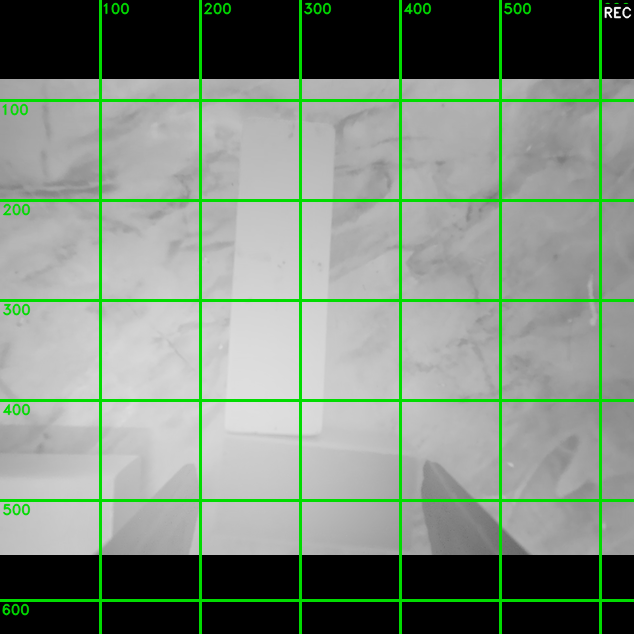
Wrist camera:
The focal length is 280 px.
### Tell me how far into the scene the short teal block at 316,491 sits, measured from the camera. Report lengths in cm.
8.5 centimetres

